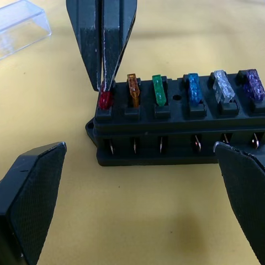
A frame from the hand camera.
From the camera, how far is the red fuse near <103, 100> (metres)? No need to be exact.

0.11m.

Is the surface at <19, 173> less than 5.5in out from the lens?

yes

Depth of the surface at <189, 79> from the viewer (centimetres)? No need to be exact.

About 12cm.

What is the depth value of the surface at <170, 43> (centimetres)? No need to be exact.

The surface at <170, 43> sits about 19cm away.

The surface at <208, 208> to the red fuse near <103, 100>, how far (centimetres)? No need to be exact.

The distance is about 7cm.

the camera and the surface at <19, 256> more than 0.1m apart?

no

